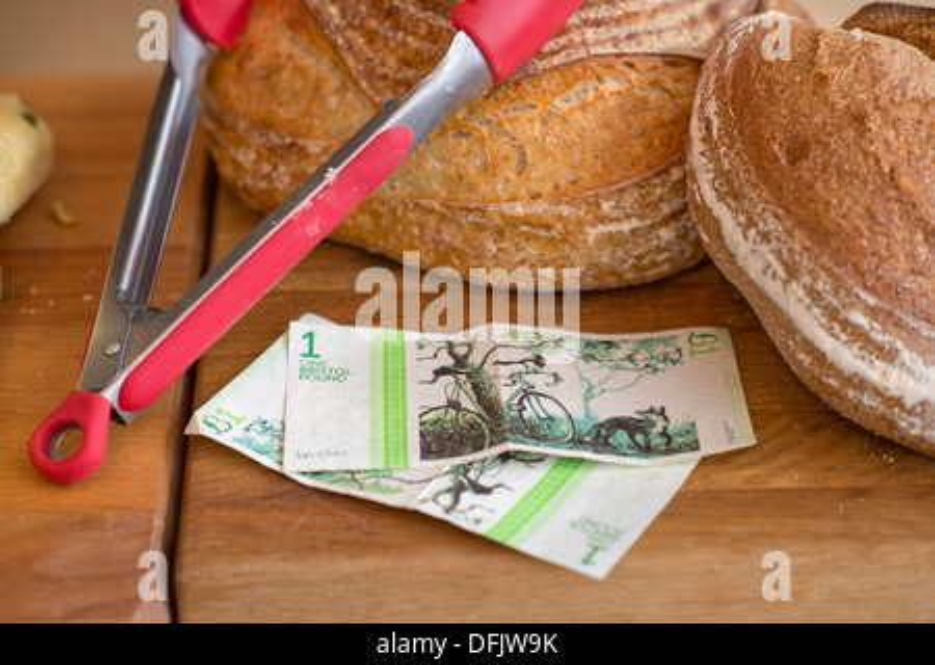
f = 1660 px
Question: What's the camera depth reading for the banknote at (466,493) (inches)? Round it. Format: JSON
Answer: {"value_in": 18}

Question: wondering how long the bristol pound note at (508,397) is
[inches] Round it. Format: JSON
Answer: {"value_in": 5}

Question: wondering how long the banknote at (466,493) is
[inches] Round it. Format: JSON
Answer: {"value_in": 5}

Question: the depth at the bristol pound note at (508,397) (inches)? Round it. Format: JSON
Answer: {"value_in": 19}

